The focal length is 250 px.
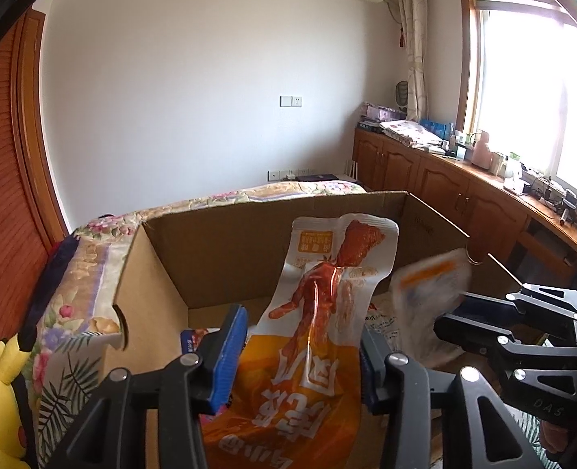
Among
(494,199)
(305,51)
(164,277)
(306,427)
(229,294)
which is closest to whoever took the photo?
(306,427)

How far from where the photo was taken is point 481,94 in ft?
3.85

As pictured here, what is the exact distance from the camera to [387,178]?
1.72 meters

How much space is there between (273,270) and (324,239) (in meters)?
0.15

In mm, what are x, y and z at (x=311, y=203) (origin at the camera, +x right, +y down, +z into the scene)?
(23, -31, 250)

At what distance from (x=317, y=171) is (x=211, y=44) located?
134.7 cm

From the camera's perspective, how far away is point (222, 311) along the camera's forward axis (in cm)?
27.3

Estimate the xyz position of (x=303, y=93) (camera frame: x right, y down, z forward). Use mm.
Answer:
(105, -1068, 1672)

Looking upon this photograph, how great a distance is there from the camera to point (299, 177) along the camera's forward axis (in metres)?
2.04

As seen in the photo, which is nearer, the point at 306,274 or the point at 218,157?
the point at 306,274

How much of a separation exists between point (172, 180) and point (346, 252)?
6.074 feet

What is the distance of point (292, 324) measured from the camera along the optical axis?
10.2 centimetres

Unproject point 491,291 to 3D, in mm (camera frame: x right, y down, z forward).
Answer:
(190, 50, 172)

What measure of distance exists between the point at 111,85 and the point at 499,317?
6.574 ft

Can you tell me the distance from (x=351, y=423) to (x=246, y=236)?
0.20 metres

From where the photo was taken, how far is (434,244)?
0.25 metres

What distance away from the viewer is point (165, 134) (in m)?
1.50

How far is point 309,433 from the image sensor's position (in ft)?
0.23

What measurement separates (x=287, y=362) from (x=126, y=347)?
0.10m

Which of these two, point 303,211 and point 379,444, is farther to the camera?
point 303,211

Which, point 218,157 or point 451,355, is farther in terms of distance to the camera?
point 218,157

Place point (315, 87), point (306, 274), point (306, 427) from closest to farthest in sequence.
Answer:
point (306, 427), point (306, 274), point (315, 87)

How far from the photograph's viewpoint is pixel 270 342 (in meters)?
0.10
